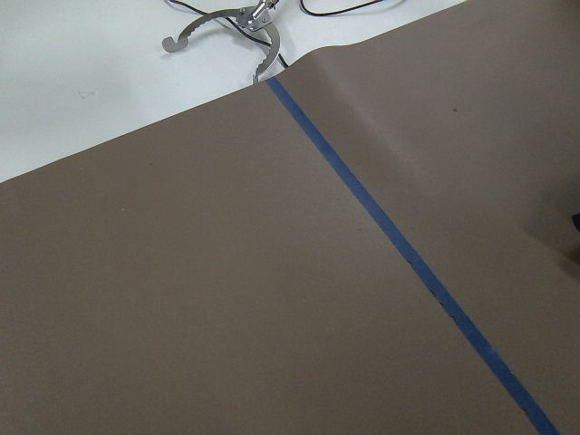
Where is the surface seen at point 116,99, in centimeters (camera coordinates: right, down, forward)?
(-21.8, -15.1, 52.8)

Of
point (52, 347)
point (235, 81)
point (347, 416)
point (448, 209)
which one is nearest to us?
point (347, 416)

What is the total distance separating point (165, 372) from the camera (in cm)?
26.2

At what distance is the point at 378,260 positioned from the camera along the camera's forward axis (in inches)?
11.66

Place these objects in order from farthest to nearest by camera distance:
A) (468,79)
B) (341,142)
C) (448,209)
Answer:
(468,79) → (341,142) → (448,209)

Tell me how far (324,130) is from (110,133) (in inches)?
11.12

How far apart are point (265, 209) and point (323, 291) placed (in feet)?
0.254

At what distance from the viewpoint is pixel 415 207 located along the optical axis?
318mm

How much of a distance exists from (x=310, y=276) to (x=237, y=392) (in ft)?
0.288

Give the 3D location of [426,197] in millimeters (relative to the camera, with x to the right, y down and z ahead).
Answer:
(104, -18, 323)

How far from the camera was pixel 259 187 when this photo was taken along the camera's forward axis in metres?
0.330

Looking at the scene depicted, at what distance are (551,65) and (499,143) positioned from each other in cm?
12.0

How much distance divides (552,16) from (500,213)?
26.5 cm

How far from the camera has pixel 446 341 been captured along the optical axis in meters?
0.267

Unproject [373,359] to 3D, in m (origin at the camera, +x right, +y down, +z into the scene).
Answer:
(0.052, 0.087, 0.263)

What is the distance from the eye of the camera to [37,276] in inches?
11.64

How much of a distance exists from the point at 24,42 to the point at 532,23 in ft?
2.099

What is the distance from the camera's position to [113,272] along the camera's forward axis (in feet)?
0.973

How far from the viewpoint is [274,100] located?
37.6 centimetres

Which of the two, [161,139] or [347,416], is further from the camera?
[161,139]

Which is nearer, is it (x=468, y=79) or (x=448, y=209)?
(x=448, y=209)

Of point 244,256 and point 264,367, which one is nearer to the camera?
point 264,367

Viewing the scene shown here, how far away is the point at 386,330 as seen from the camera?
0.891ft
